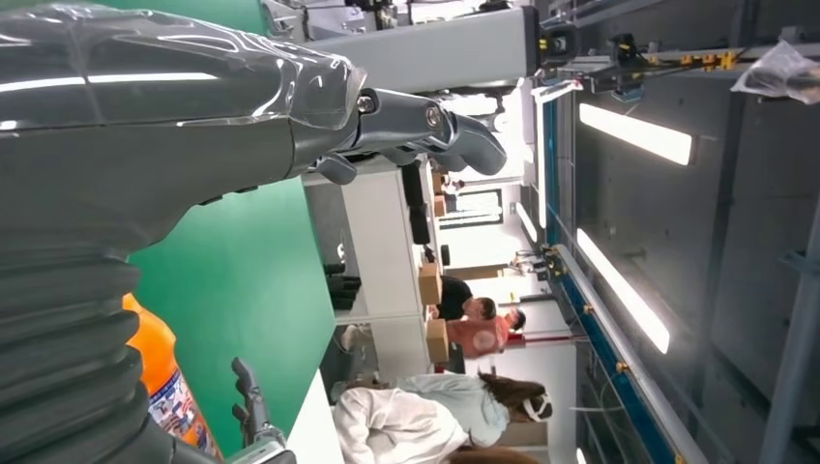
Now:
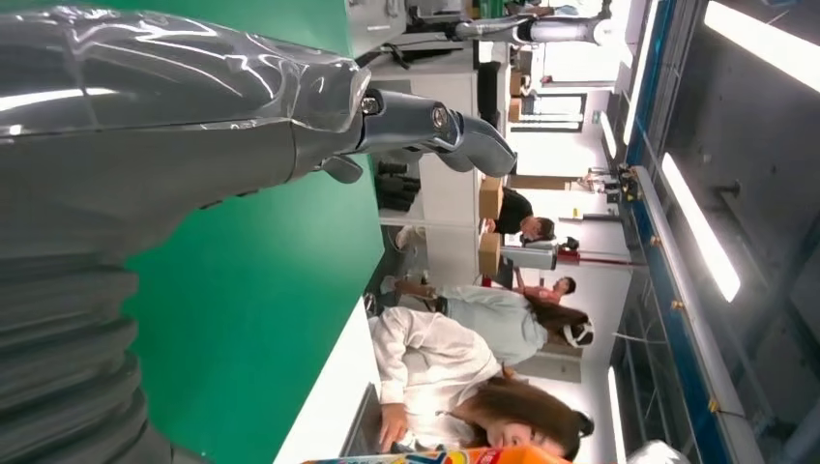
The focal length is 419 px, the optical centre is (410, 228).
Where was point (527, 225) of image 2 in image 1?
[470, 307]
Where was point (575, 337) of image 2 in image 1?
[536, 411]
